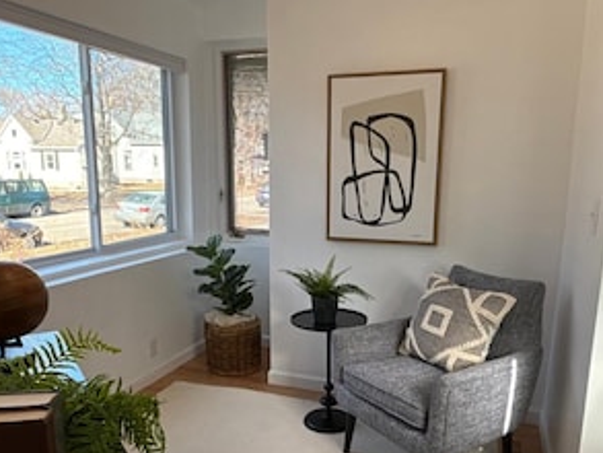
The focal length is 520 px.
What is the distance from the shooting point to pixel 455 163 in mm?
2829

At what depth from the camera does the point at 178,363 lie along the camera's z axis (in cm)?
361

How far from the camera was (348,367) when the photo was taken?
7.66ft

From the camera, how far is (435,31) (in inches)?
111

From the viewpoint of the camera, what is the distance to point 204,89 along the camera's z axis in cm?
396

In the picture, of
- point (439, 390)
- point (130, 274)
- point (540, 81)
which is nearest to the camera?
point (439, 390)

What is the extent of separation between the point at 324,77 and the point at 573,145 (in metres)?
1.38

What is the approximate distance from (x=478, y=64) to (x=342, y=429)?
204 centimetres

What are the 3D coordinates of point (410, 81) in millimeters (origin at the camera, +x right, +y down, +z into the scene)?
(595, -757, 2853)

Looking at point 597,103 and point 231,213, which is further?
point 231,213

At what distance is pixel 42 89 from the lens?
9.31 ft

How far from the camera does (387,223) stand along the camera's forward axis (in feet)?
9.73

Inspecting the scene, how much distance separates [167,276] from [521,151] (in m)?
2.32

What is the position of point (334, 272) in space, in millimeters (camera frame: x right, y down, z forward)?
(209, 301, 3133)

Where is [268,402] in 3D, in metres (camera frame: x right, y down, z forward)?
(-0.19, 1.06, 2.99)

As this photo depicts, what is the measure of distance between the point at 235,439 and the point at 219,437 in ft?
0.29

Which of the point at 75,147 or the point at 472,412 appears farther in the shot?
the point at 75,147

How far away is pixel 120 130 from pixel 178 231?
866mm

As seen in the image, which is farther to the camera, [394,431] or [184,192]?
[184,192]

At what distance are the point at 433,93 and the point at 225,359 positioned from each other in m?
2.09

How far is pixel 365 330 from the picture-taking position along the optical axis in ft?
8.21

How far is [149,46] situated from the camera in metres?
3.41

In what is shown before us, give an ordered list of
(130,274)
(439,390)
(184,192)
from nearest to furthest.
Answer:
(439,390) → (130,274) → (184,192)
